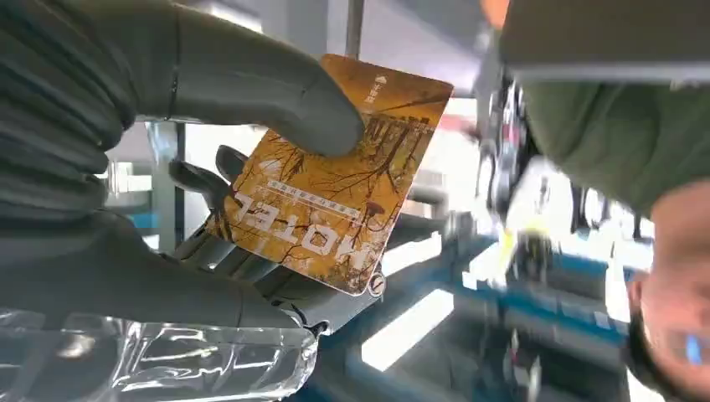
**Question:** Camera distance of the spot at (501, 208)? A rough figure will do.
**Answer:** 6 ft

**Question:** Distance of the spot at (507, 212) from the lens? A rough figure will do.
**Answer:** 6 ft

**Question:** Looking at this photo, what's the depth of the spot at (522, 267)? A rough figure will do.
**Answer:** 6 ft

